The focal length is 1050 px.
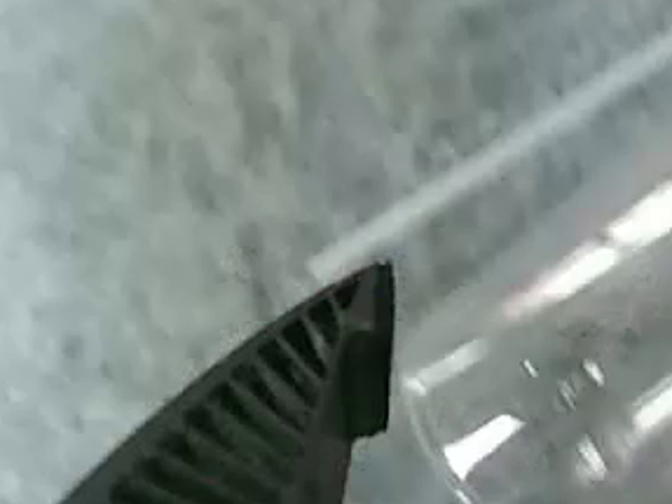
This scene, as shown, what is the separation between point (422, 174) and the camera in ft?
0.672

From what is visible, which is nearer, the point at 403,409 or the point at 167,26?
the point at 403,409

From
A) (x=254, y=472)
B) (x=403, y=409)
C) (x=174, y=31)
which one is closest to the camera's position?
(x=254, y=472)

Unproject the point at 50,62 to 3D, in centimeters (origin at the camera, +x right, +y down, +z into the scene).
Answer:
(-7.1, -4.8, 27.8)

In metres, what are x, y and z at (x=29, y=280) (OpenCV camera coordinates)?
(-0.072, 0.006, 0.269)

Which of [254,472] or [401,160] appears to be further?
[401,160]

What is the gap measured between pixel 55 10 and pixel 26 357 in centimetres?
8.7

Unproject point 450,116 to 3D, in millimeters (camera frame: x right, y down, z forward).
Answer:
(22, -26, 203)

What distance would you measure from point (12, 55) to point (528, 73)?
0.152 metres

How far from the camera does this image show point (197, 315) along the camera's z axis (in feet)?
0.770

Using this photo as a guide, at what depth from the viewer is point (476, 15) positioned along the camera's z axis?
203 mm

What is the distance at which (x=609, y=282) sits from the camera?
172 mm

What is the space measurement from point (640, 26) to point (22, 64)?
0.169 meters

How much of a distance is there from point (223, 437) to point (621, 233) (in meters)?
0.092

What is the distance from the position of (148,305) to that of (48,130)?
60 millimetres

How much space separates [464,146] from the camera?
7.88 inches

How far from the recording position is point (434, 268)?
200mm

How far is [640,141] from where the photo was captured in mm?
177

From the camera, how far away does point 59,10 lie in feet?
0.919

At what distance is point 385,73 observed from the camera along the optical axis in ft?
0.702

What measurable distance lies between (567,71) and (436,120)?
29 mm

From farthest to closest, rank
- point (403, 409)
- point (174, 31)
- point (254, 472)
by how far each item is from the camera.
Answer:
point (174, 31) → point (403, 409) → point (254, 472)

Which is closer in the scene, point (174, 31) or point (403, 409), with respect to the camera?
point (403, 409)
